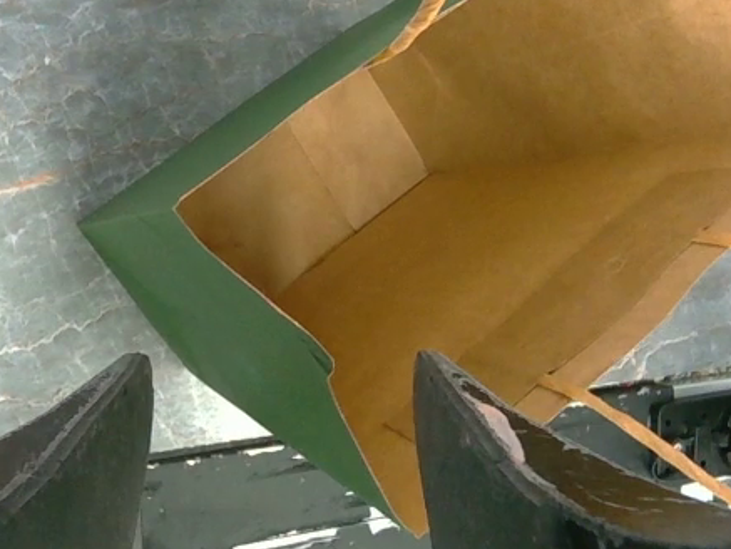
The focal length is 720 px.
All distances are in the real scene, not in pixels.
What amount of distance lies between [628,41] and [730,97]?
43 millimetres

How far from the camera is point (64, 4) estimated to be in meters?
0.387

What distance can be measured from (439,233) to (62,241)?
0.209m

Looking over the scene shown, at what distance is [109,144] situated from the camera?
15.86 inches

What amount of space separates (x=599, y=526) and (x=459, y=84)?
0.369m

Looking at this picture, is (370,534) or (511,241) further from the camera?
(370,534)

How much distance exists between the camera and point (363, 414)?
26.0 cm

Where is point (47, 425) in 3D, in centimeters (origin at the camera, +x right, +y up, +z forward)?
(-4.6, -2.2, 9.9)

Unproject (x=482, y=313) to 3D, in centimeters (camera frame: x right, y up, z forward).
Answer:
(4.3, -1.5, 27.6)

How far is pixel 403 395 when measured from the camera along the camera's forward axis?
255 millimetres

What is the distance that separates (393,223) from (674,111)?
17.9 cm

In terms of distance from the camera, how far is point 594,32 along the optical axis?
1.001 feet

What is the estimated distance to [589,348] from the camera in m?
0.226

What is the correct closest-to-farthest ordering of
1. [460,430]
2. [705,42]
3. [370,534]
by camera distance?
[460,430]
[705,42]
[370,534]

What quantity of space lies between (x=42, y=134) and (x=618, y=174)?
29.6cm

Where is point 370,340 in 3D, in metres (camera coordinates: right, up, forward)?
(0.001, -0.028, 0.309)

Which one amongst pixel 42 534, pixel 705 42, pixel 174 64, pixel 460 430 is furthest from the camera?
pixel 174 64

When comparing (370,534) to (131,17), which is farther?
(370,534)

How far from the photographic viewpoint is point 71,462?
88 millimetres

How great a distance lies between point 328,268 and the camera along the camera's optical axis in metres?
0.441

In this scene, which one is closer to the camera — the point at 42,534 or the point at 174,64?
the point at 42,534

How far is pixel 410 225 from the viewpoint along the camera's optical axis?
1.379 ft

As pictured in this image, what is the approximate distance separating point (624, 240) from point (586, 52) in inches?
3.71
